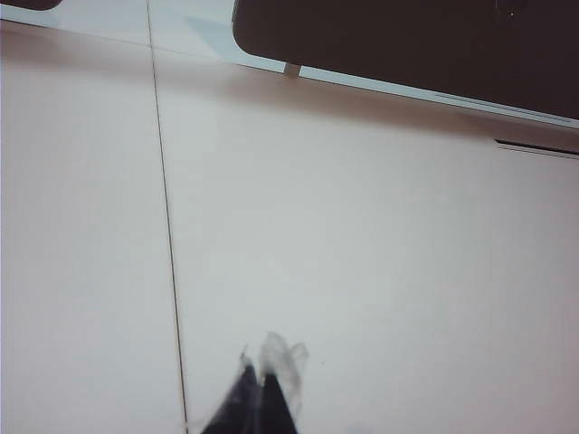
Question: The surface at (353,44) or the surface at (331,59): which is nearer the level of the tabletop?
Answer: the surface at (331,59)

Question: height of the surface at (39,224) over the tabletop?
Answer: 0.000 meters

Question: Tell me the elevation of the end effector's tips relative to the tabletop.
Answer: 0.118 meters

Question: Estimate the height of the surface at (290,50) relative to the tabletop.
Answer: 0.039 meters

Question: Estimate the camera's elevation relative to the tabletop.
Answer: 0.205 meters

